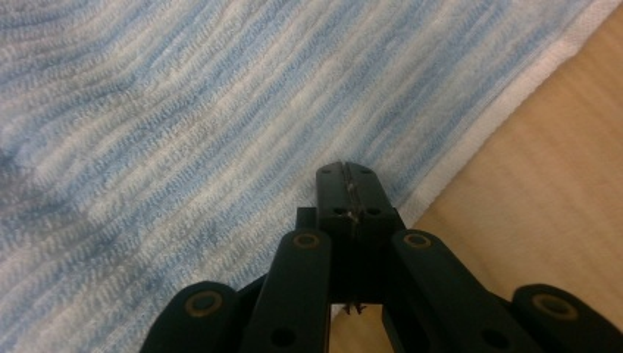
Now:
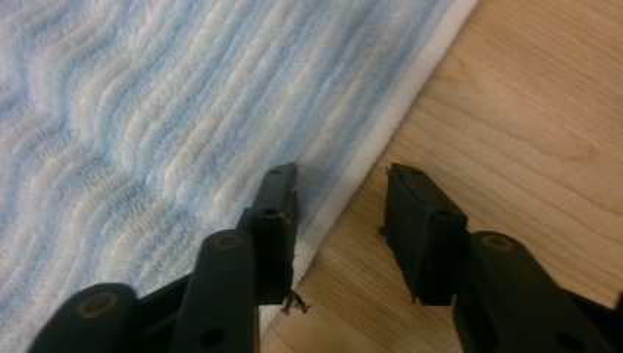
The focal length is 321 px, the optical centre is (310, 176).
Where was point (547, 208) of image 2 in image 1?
out of view
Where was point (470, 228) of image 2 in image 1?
on the gripper
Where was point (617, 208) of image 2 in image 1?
out of view
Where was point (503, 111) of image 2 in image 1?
out of view
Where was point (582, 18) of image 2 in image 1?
out of view
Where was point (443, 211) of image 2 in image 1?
on the gripper
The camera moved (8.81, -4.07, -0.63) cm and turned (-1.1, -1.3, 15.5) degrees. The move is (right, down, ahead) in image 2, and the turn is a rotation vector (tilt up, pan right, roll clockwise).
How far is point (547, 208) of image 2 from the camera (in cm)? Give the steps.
Match in image 1: out of view, so can't triangulate
Depth ≈ 10.7 cm
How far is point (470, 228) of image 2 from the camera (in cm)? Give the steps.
Match in image 1: it moves with the camera, so can't triangulate
Depth ≈ 10.9 cm
